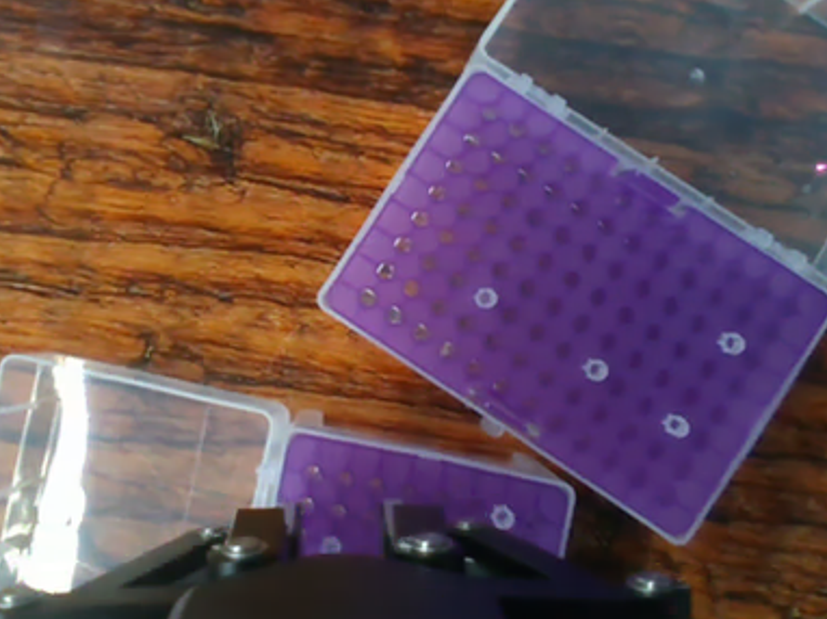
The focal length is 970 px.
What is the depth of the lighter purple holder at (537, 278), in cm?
26.7
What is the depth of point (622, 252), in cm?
27.1
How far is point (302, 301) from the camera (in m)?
0.315
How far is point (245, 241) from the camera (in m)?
0.315
